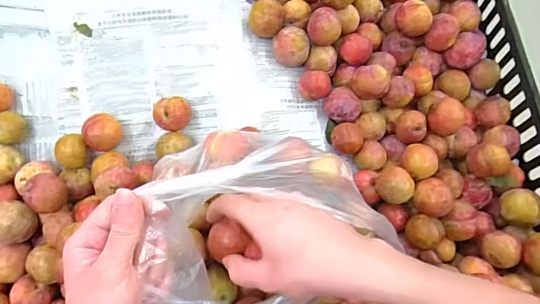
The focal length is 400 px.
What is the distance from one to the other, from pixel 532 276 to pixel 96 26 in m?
0.59

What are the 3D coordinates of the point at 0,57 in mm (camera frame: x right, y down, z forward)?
(-343, -121, 504)

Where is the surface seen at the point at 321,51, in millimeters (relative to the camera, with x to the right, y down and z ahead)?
(67, -130, 517)

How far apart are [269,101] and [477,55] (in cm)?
28.2

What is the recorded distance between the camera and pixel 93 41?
499 millimetres

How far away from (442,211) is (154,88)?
0.38 meters

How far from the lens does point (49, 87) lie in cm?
50.4

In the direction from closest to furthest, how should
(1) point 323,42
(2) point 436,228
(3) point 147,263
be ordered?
1. (3) point 147,263
2. (2) point 436,228
3. (1) point 323,42

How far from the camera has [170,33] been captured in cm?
49.5

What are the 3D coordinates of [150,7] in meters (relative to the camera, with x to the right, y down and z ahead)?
(-0.149, -0.181, 0.498)

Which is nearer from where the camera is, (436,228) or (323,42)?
(436,228)

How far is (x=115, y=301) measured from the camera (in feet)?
0.88

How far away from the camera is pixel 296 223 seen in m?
0.31

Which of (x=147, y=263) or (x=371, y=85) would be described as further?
(x=371, y=85)

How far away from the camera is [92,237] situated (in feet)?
0.95

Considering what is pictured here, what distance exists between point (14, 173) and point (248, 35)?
339mm

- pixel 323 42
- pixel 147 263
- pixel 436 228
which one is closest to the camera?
pixel 147 263

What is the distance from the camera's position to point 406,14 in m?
0.52

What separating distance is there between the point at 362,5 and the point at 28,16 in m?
0.43

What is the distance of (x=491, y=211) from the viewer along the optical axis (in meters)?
0.51

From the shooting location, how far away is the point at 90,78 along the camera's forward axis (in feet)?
1.66

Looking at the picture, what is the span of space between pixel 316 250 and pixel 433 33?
0.37 meters
